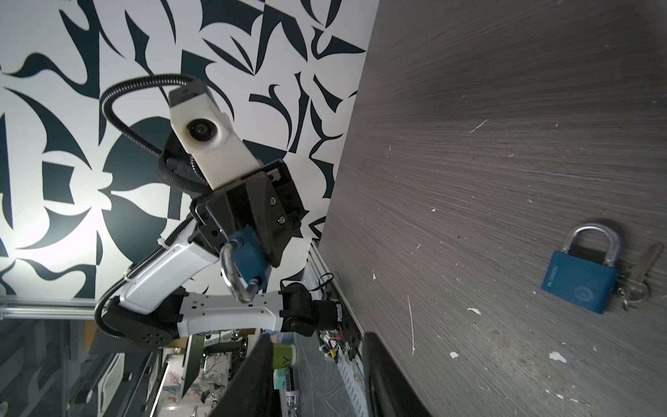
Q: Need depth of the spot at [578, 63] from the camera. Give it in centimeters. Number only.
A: 21.8
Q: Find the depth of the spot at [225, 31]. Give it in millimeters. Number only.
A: 606
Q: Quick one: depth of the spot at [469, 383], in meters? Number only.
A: 0.264
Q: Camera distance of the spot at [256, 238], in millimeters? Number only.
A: 171
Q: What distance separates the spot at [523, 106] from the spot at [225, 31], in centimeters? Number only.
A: 67.0
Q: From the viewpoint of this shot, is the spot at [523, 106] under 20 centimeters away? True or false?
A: False.
